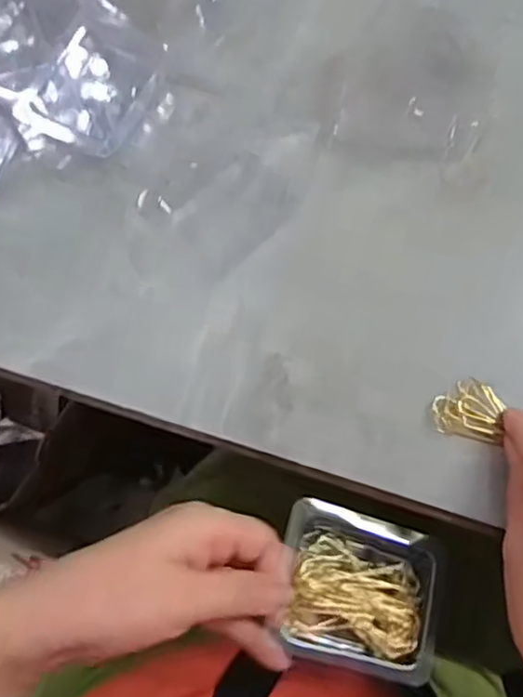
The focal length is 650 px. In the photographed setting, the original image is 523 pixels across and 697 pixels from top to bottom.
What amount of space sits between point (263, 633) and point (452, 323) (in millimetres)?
197

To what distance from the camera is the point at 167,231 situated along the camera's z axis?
0.396m

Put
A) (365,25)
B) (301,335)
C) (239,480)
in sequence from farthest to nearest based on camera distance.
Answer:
(239,480)
(365,25)
(301,335)

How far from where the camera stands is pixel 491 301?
0.371 m

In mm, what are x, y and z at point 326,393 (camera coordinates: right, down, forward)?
(37, 25, 363)

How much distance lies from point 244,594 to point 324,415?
10.1cm

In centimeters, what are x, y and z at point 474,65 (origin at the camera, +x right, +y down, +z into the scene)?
(13.6, -18.1, 40.1)

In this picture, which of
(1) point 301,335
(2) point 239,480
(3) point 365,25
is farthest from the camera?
(2) point 239,480

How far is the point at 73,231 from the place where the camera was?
15.85 inches

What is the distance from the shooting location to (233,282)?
385 mm

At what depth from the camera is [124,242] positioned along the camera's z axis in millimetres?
396

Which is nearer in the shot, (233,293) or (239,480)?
(233,293)

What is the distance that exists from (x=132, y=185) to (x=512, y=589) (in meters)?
0.313

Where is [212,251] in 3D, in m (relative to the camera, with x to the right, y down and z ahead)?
(-0.029, -0.059, 0.391)

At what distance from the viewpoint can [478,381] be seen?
1.174 ft

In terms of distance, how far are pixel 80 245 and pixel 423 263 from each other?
0.684 ft

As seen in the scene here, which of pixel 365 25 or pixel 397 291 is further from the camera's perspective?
pixel 365 25

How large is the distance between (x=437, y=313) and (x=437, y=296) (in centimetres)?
1.0

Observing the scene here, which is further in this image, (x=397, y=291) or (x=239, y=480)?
(x=239, y=480)

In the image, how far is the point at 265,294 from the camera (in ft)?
1.252

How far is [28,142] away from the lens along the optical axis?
0.409m

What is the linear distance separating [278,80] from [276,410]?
0.217 m

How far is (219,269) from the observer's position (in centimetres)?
38.8
